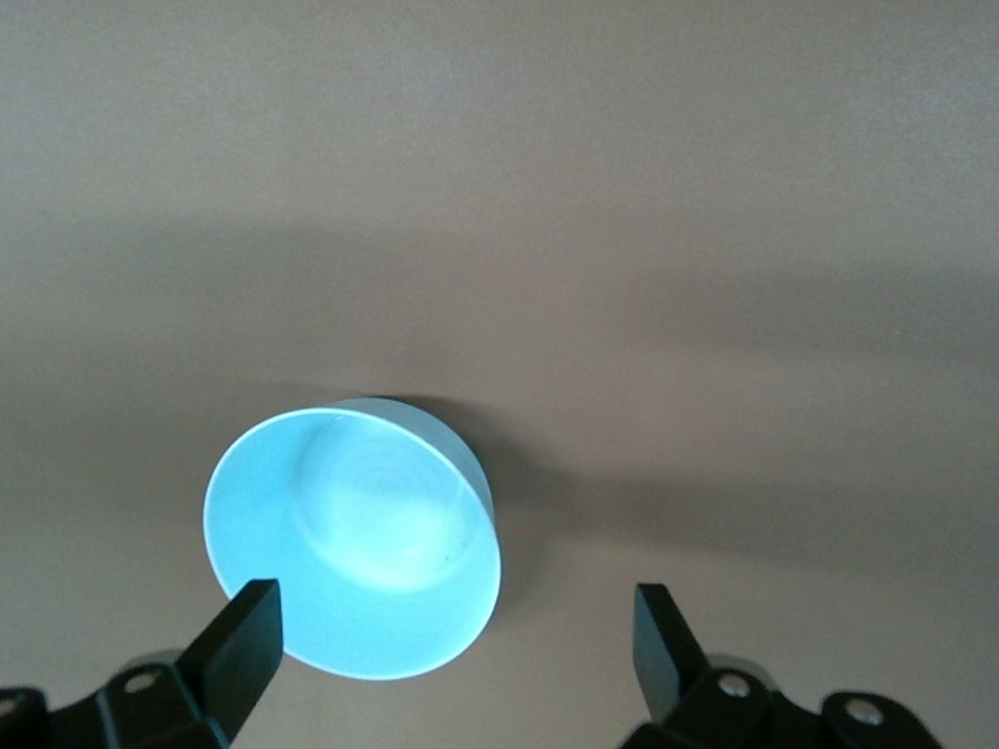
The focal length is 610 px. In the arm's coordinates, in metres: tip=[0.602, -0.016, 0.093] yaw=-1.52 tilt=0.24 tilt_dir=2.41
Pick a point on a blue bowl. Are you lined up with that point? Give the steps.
Blue bowl: at (356, 539)
Spot straight below the gripper: (513, 456)
Error right in the image ~ -0.072 m
Error up in the image ~ -0.045 m
Image right, in the arm's axes = (cos(yaw), sin(yaw)) = (cos(-1.52), sin(-1.52)) = (0.051, -0.999)
Image up, in the arm's axes = (-sin(yaw), cos(yaw)) = (0.999, 0.051)
Move = error right * image right + error up * image up = -0.072 * (0.051, -0.999) + (-0.045) * (0.999, 0.051) = (-0.049, 0.070) m
New position = tip + move = (0.602, -0.016) + (-0.049, 0.070) = (0.553, 0.054) m
Distance to move = sqrt((-0.049)**2 + 0.070**2) = 0.085 m
Lined up (within 0.02 m)? 0.085 >= 0.02, so no
